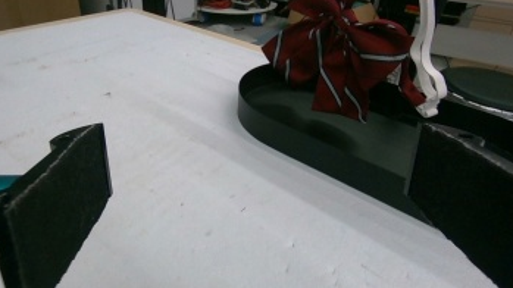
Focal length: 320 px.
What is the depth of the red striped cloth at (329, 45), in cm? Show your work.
Actual span ~ 13.6 cm
Opposite edges: (270, 61), (401, 27)
Span in pixels = sqrt((401 - 270)**2 + (61 - 27)**2) = 135 px
Distance = focal length * actual span / span in pixels = 320 * 13.6 / 135 = 32.2 cm
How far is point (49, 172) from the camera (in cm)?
6.4
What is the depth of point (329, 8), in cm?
30.3
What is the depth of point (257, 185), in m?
0.252
